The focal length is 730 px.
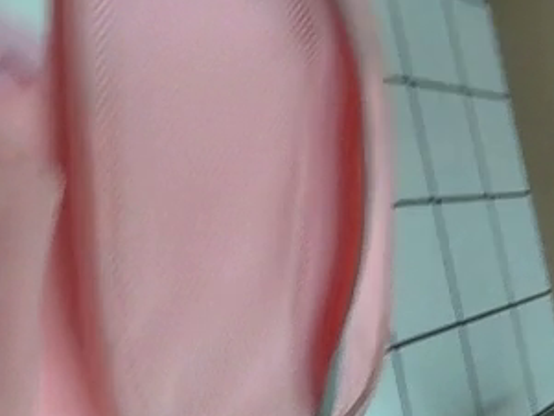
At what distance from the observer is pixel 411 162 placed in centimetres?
57.6

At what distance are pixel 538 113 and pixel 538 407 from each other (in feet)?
1.058

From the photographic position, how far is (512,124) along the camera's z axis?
74.2cm

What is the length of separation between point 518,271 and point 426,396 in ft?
0.687

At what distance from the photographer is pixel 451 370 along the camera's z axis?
0.555 meters

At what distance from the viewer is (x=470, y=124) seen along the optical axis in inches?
26.35

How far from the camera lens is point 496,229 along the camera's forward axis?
0.663 m

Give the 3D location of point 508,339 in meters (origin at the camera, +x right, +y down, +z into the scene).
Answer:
(0.203, 0.115, 0.636)

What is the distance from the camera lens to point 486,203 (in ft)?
2.170

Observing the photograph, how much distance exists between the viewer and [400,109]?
1.906 ft

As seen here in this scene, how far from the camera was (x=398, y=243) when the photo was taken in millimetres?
538

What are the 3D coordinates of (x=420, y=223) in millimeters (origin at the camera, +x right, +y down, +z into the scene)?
(111, 12, 566)

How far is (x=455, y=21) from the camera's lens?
2.267ft

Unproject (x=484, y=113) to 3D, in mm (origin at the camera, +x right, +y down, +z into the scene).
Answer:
(198, -90, 698)
